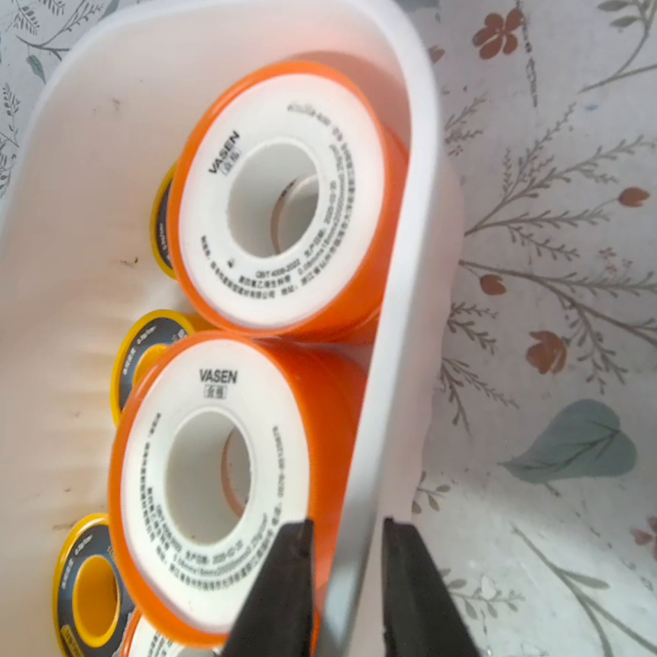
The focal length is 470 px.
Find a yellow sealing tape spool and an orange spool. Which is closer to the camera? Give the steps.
Yellow sealing tape spool: at (94, 607), depth ≈ 18.2 cm
Orange spool: at (280, 116), depth ≈ 13.1 cm
Comparison: 13.1 < 18.2
Answer: orange spool
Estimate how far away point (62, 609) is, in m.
0.184
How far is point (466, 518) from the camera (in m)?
0.140
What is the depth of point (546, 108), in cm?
14.8
